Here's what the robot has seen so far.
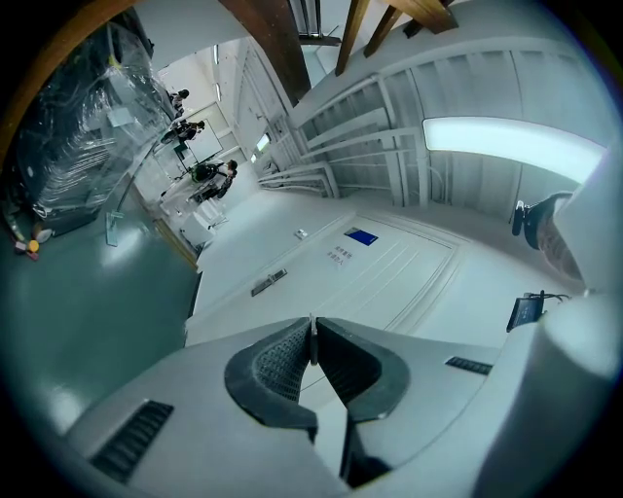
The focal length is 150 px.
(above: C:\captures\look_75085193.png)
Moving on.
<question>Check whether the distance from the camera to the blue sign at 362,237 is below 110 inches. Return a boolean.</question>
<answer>True</answer>
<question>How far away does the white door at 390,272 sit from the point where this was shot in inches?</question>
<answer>30.8</answer>
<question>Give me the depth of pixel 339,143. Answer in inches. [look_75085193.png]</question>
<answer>51.9</answer>
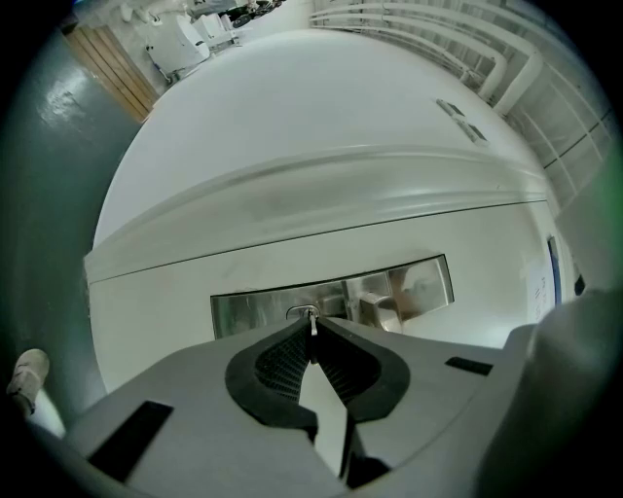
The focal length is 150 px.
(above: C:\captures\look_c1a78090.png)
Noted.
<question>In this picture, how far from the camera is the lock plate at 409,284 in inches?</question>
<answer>6.2</answer>
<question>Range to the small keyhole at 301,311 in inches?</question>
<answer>6.4</answer>
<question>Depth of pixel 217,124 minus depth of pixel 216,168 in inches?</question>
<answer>1.9</answer>
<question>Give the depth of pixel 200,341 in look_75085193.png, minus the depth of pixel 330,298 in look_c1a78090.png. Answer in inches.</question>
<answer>29.2</answer>
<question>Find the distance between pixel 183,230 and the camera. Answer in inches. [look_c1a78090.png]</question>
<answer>7.6</answer>
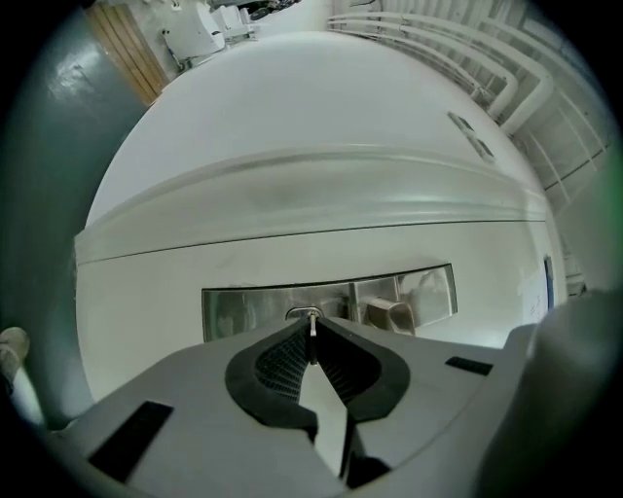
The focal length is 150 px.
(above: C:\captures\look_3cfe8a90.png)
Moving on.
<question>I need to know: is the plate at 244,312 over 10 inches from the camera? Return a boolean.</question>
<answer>False</answer>
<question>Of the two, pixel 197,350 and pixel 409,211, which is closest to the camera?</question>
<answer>pixel 197,350</answer>
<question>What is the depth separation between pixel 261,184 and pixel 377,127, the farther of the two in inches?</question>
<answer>1.8</answer>
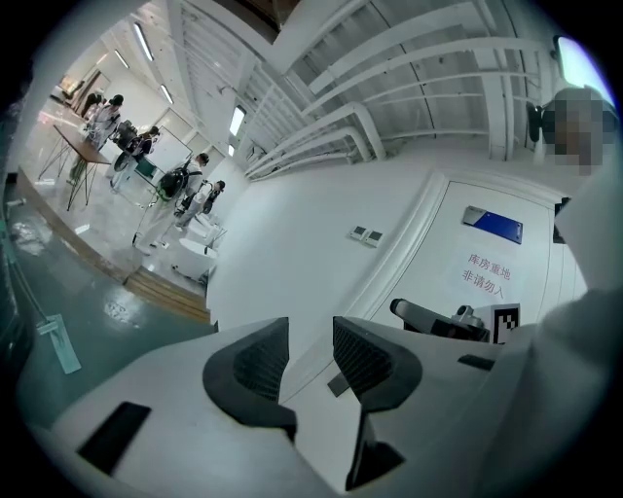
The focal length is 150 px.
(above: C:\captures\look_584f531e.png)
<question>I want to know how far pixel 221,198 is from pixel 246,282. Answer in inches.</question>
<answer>187.2</answer>
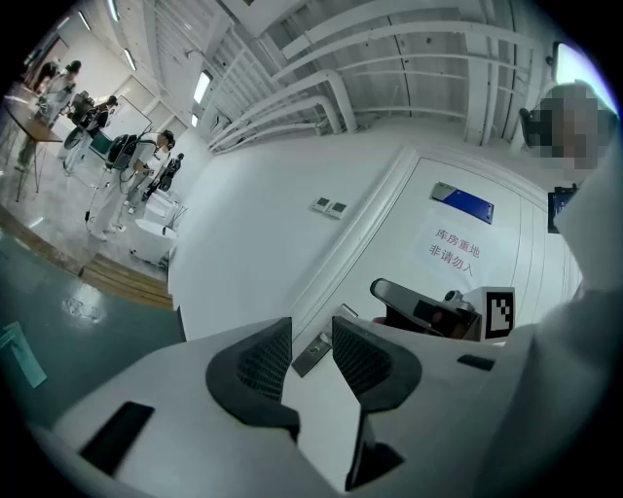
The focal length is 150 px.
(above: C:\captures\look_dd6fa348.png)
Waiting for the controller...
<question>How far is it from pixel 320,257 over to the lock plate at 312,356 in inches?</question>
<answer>16.2</answer>
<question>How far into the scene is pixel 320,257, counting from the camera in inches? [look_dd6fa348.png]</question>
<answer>25.8</answer>
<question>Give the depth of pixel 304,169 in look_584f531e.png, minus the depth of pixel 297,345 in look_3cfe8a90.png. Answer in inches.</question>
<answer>81.6</answer>
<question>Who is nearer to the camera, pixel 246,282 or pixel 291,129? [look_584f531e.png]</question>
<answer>pixel 246,282</answer>
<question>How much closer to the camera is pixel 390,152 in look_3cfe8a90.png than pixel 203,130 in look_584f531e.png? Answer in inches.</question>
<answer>132.6</answer>
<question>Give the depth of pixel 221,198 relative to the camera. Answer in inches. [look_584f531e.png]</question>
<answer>186.5</answer>
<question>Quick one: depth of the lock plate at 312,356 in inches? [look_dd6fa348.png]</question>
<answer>19.2</answer>
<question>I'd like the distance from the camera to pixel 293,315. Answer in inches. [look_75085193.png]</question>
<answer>32.6</answer>
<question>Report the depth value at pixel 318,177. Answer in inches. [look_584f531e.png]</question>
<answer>66.2</answer>
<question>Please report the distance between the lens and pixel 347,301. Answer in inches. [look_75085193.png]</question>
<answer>29.9</answer>
